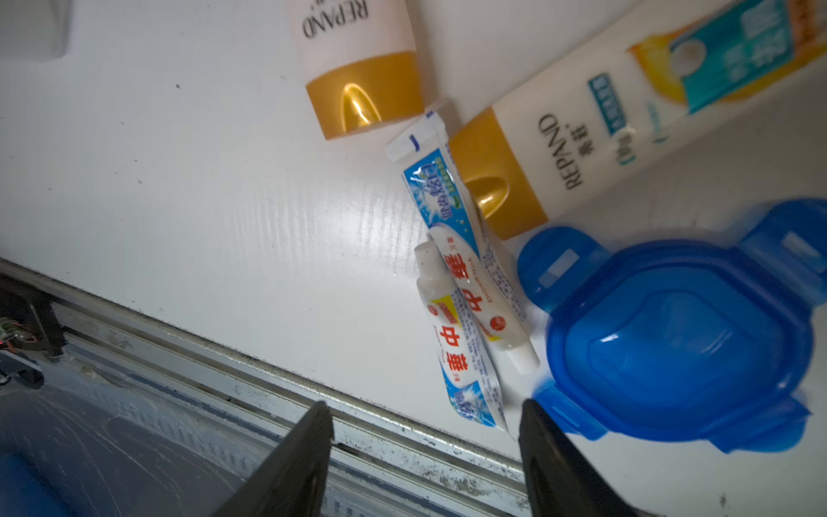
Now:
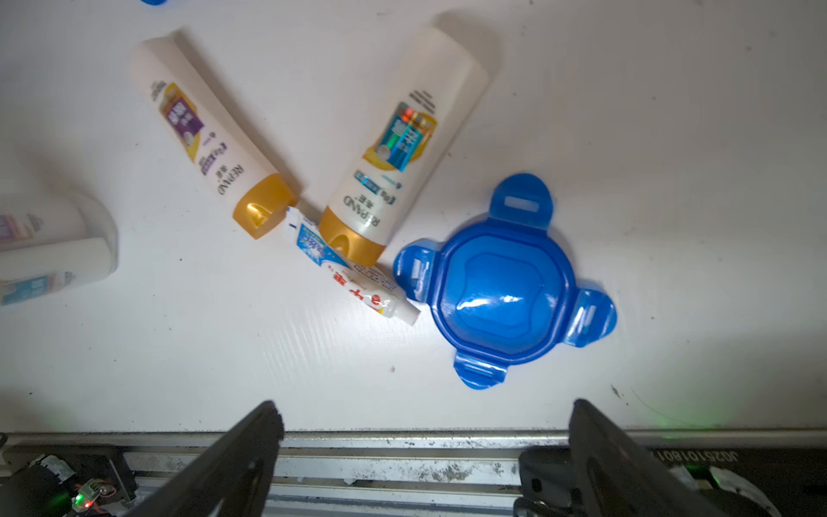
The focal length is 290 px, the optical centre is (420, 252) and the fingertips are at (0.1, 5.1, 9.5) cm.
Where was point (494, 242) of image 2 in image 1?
[718, 286]
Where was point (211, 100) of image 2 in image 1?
out of view
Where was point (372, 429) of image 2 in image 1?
[387, 409]
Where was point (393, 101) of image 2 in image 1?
out of view
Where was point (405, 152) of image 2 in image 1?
[727, 77]
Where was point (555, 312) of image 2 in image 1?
[732, 406]
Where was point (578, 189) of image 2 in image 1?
out of view
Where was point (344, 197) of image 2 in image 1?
[542, 116]
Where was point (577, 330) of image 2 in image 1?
[739, 434]
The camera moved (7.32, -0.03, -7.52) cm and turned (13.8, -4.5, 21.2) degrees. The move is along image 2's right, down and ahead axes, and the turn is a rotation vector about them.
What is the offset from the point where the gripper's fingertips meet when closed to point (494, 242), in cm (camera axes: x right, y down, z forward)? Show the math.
Match in image 1: (718, 286)
Lens distortion: small
With the camera's turn undone = (718, 286) rotated by (-13.8, 4.5, -21.2) degrees = (777, 235)
Parallax in x = 777 - 494 = 283 px
Pixels from centre = 777 - 420 = 357 px
Depth = (focal length * move right - pixels from centre * move ahead) / parallax = (290 * 7.32 - 357 * (-7.52)) / 283 = (2122.8 - (-2684.64)) / 283 = 4807.44 / 283 = 17.0 cm
Right of the camera = (x - centre x) * depth / focal length = (494 - 420) * 17.0 / 290 = 4.3 cm
Down from the camera = (y - centre y) * depth / focal length = (242 - 252) * 17.0 / 290 = -0.6 cm
From the fingertips = (right, down, depth) - fingertips = (4.3, -0.6, 17.0) - (0.1, 5.1, 9.5) = (4.2, -5.7, 7.5) cm
Would closing now pinch that exact spot? no
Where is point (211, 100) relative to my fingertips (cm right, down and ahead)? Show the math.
Match in image 1: out of view, so can't triangulate
Depth by eye: about 18.2 cm
Right of the camera: about -13.2 cm
Down from the camera: about -8.9 cm
From the fingertips = (right, down, depth) - fingertips = (-13.2, -8.9, 18.2) - (0.1, 5.1, 9.5) = (-13.3, -14.0, 8.7) cm
Would closing now pinch that exact spot? no
